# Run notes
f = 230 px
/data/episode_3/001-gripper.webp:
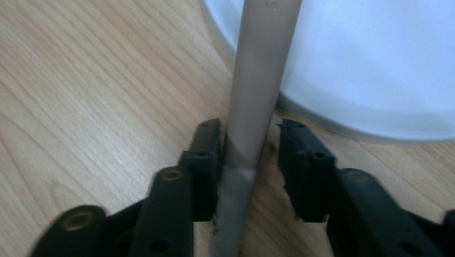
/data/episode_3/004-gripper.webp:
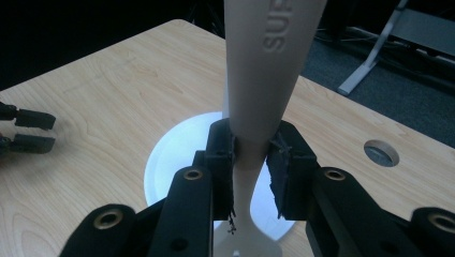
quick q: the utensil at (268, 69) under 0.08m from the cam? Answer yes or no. yes
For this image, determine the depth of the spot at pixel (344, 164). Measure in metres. approx. 0.334m
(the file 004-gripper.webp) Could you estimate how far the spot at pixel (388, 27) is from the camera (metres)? approx. 1.268m
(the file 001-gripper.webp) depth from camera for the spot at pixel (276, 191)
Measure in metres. approx. 0.110m
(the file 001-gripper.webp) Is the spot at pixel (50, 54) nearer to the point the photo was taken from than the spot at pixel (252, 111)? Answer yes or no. no
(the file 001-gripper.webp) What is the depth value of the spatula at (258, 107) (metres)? approx. 0.076m
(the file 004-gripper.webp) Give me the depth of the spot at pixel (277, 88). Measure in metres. approx. 0.069m
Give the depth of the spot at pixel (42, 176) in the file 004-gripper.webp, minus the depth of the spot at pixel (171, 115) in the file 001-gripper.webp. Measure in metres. 0.190m
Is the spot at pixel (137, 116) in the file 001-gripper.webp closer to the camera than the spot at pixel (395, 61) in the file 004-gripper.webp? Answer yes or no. yes
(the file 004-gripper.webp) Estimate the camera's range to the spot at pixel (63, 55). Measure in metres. approx. 1.220m
